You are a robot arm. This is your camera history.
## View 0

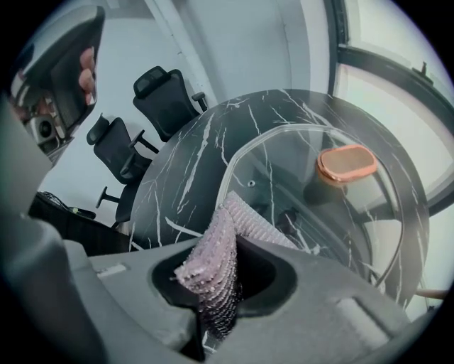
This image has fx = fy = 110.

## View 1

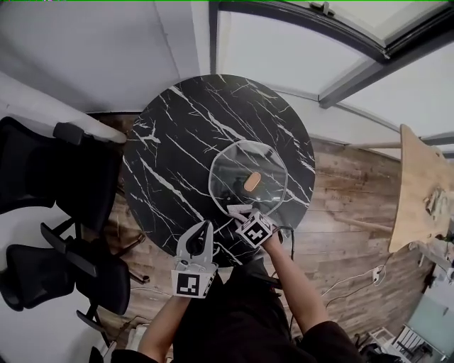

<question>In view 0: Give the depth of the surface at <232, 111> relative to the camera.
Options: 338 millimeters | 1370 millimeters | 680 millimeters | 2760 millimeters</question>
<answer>338 millimeters</answer>
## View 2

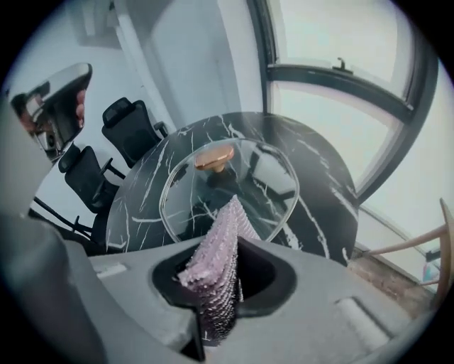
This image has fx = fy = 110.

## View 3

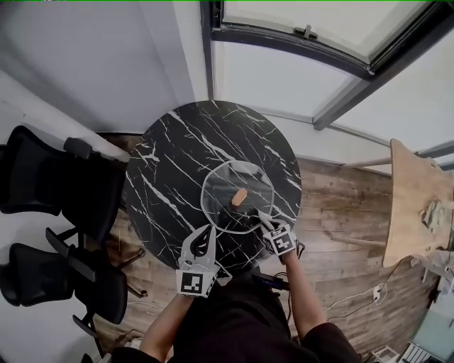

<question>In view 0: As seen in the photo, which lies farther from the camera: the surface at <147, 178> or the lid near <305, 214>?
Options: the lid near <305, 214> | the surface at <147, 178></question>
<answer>the surface at <147, 178></answer>
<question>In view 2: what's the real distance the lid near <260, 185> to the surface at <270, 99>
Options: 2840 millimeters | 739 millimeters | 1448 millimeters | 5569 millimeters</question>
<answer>739 millimeters</answer>
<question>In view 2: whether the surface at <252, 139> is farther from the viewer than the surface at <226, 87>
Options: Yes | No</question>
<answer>No</answer>
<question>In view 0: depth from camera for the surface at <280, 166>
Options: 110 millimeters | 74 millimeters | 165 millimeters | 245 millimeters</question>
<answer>165 millimeters</answer>
